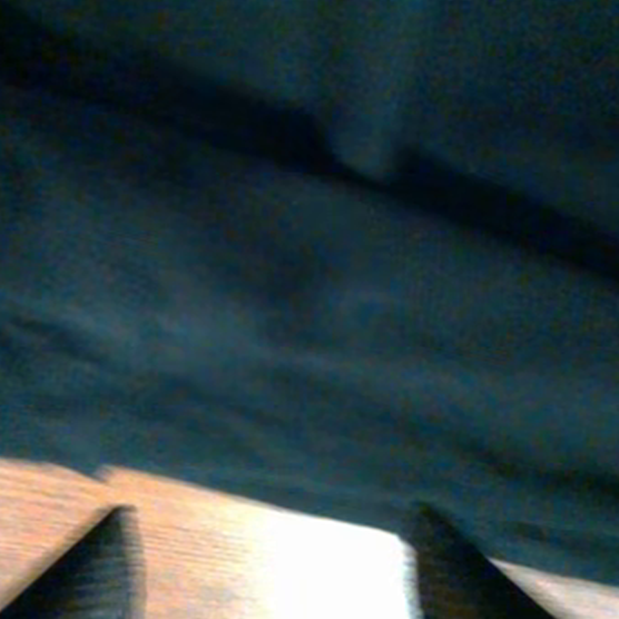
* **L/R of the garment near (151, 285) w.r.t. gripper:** left
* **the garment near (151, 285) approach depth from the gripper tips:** 1.4 inches
